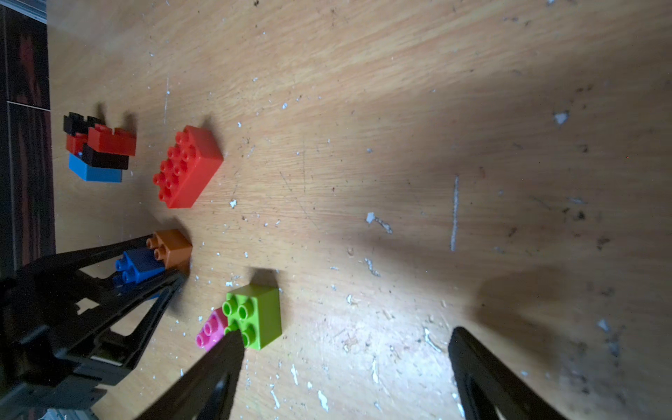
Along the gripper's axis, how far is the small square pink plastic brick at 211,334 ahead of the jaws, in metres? The small square pink plastic brick at 211,334 is 0.048 metres ahead.
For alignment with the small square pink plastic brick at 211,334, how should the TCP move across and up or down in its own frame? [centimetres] The alignment correction needed for the small square pink plastic brick at 211,334 in the gripper's own frame is 9.1 centimetres left and 6.1 centimetres down.
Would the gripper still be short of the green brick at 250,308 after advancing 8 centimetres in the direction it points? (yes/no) No
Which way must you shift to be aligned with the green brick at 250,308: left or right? The green brick at 250,308? left.
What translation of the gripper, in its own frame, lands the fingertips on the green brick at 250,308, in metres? In the end effector's own frame, reaching the green brick at 250,308 takes a move of 0.057 metres left, 0.032 metres down and 0.044 metres forward.
